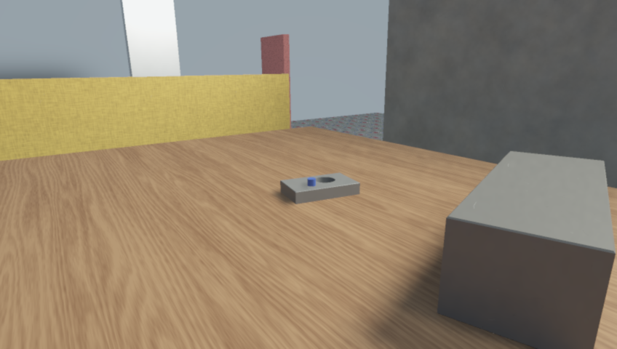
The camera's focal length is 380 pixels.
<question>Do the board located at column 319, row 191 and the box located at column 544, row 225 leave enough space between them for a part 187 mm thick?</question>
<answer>no</answer>
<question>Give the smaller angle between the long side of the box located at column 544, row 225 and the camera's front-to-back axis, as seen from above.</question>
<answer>36 degrees</answer>
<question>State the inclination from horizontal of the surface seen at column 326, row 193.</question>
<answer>90 degrees</answer>
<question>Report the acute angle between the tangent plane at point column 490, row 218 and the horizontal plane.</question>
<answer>0 degrees</answer>
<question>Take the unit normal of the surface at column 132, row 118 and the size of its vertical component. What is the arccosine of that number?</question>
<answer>90 degrees</answer>
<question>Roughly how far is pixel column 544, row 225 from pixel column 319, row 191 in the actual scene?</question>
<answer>223 mm</answer>
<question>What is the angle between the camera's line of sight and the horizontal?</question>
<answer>16 degrees</answer>
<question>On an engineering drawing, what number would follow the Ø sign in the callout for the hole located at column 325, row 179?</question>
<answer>22 mm</answer>
